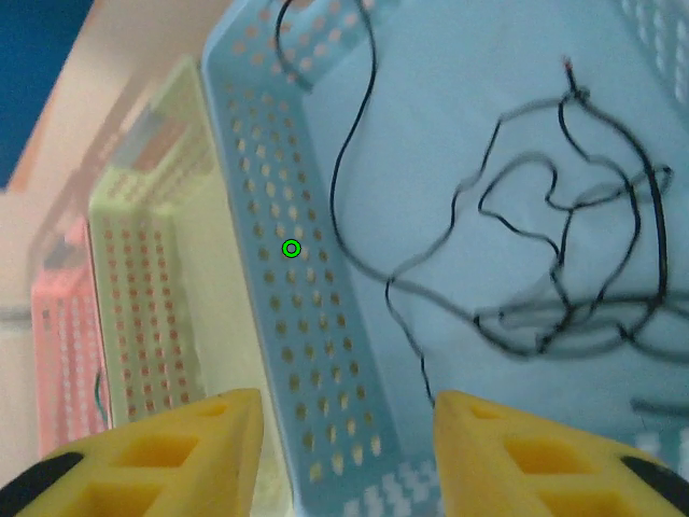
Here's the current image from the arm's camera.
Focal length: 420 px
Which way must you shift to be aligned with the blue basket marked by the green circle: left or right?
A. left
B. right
A
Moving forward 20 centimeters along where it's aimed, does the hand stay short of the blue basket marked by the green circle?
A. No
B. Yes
A
